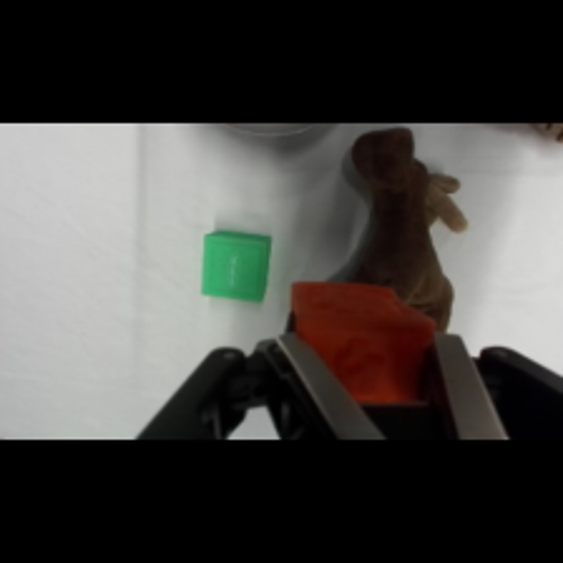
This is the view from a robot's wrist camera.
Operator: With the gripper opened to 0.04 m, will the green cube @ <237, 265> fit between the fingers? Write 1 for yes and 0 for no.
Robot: 0
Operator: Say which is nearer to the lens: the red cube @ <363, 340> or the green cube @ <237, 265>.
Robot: The red cube is the nearer one.
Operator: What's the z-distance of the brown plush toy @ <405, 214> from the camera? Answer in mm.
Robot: The brown plush toy @ <405, 214> sits about 249 mm away.
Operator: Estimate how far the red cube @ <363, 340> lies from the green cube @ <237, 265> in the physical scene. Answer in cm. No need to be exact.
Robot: Straight line: 17 cm.
